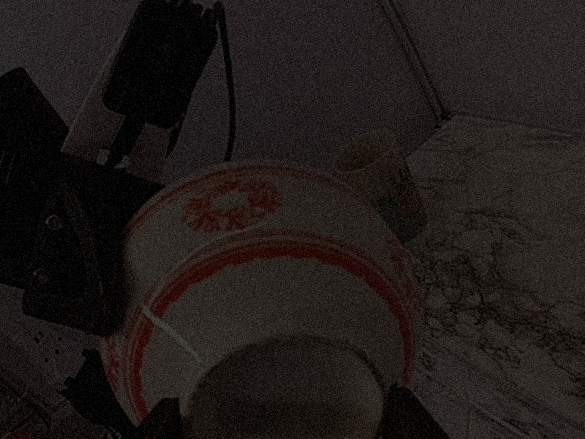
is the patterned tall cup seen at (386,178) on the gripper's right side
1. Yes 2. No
1.
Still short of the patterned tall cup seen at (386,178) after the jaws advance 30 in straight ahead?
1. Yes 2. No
2.
